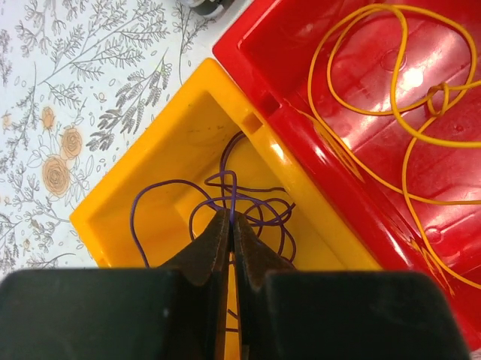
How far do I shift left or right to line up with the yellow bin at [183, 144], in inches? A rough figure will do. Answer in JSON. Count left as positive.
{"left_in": 1}
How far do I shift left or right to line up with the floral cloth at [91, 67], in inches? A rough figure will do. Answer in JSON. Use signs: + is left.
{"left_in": 5}
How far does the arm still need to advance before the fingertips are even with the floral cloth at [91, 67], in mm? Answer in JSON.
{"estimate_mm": 154}
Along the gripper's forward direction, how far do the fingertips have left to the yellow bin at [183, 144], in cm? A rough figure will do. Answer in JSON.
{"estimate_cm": 3}
